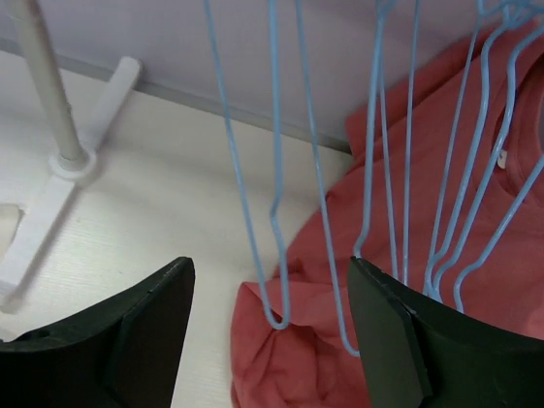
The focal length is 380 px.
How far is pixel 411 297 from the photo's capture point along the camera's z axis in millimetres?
99

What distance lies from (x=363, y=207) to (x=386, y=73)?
0.610ft

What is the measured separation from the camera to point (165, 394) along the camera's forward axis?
4.36 inches

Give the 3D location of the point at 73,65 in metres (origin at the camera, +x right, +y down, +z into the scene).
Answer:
(-0.298, -0.208, 0.569)

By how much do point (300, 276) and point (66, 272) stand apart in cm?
28.3

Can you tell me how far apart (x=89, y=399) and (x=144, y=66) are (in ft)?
1.910

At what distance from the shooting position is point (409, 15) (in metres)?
0.442

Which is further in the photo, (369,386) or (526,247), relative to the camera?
(526,247)

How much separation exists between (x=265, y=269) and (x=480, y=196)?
293 millimetres

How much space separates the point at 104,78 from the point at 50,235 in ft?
0.838

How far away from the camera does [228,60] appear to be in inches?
21.24

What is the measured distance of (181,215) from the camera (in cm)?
52.0

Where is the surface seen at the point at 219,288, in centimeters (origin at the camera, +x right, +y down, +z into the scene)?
(-6.8, 11.0, 49.5)

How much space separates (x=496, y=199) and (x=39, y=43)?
1.257 feet

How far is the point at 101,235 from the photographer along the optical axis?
1.574 ft

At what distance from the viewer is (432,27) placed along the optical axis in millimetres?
450

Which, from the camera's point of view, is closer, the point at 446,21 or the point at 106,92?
the point at 446,21

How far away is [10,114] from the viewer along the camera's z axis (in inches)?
19.97

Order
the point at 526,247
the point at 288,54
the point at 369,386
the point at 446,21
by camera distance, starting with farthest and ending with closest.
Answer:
the point at 288,54, the point at 446,21, the point at 526,247, the point at 369,386

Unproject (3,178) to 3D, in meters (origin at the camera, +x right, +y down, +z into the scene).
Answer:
(-0.338, -0.032, 0.473)

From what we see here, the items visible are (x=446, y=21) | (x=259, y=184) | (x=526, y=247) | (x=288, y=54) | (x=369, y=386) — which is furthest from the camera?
(x=259, y=184)

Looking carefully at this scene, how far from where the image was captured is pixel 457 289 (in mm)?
260

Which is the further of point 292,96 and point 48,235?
point 292,96
